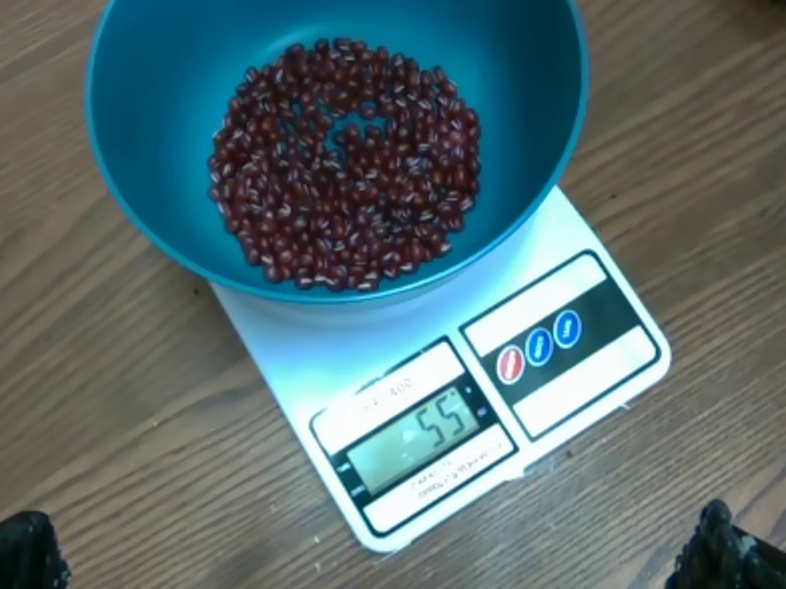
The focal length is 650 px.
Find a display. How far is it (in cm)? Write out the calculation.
Position in the image: (434, 427)
Endpoints: (357, 473), (466, 407)
Size in pixels = √((466 - 357)² + (473 - 407)²) = 127 px
Physical size ≈ 5.2 cm
Distance = focal length × physical size / size in pixels = 650 × 5.2 / 127 = 26.6 cm
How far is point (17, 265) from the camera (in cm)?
31.2
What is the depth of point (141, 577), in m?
0.270
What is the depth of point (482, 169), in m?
0.268
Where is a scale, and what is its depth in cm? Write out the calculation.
Position in the image: (440, 385)
Endpoints: (291, 427), (602, 245)
Size in pixels = √((602 - 291)² + (427 - 245)²) = 360 px
Physical size ≈ 15.2 cm
Distance = focal length × physical size / size in pixels = 650 × 15.2 / 360 = 27.4 cm
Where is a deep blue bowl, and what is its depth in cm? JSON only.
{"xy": [207, 17], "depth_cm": 26.0}
